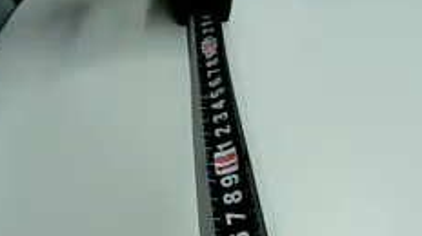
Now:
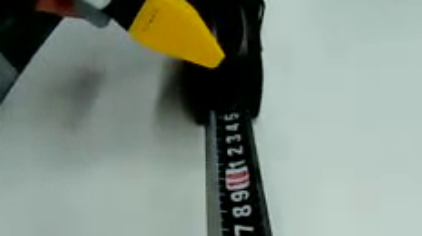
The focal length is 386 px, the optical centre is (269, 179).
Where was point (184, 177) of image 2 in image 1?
[169, 65]
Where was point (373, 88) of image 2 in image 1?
[328, 4]
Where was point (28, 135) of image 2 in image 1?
[27, 52]
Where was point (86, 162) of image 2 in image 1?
[85, 62]
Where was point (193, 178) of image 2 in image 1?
[177, 66]
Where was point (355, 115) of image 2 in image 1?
[311, 22]
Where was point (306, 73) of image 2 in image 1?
out of view
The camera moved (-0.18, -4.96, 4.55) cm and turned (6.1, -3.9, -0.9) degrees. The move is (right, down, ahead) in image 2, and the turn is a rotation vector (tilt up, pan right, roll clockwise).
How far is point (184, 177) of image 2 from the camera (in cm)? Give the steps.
In image 1: (169, 65)
Lens distortion: too large to triangulate
Depth ≈ 20.8 cm
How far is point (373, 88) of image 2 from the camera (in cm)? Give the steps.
In image 1: (328, 4)
Lens distortion: too large to triangulate
Depth ≈ 26.3 cm
